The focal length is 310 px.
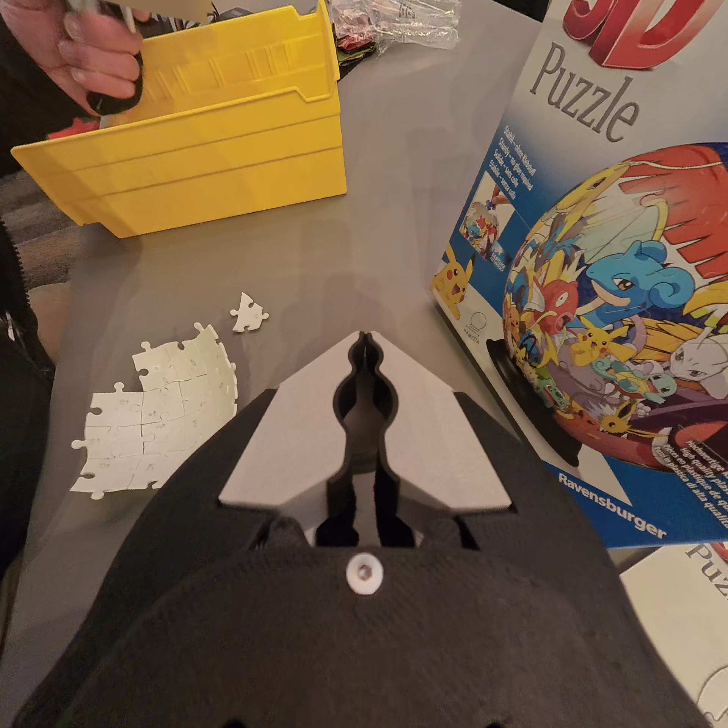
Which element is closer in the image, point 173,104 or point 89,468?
point 89,468

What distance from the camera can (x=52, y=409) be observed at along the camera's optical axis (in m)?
0.25

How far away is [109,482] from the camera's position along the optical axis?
0.604ft

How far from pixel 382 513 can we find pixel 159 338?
241 millimetres

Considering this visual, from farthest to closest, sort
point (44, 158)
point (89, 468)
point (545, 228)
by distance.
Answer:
point (44, 158)
point (89, 468)
point (545, 228)

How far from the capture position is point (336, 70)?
0.25m

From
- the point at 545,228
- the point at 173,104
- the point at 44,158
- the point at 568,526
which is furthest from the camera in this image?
the point at 173,104

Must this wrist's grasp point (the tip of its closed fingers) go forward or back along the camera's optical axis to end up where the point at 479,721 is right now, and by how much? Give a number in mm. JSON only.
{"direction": "back", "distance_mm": 116}

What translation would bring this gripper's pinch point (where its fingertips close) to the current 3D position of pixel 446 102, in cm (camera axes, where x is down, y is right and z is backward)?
(-32.9, 10.8, -25.0)

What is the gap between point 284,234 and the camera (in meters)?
0.32

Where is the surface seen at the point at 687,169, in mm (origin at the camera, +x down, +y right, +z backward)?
(-62, 102, -97)

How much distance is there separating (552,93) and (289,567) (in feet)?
0.62

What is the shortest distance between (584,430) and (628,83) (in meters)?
0.14

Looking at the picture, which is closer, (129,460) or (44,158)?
(129,460)

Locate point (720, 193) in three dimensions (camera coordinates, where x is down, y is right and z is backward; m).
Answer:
(-0.051, 0.106, -0.091)

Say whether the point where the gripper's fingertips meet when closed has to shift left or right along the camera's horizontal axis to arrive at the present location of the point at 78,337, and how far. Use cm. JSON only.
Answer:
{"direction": "left", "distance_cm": 26.7}

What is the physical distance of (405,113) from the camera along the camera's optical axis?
40.4 cm

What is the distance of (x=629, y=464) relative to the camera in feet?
0.43

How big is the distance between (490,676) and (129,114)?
604 millimetres

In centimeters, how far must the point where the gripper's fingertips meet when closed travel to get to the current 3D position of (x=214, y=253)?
24.8

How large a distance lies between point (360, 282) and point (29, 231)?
227.2cm

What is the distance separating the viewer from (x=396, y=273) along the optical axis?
0.900 ft

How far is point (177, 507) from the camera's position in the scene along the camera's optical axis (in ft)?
0.20

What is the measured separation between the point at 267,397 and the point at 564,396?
0.14m

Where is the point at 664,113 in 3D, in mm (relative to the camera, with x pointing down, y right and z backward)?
(-81, 97, -98)

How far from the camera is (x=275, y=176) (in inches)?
12.08

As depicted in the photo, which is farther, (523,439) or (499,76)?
(499,76)
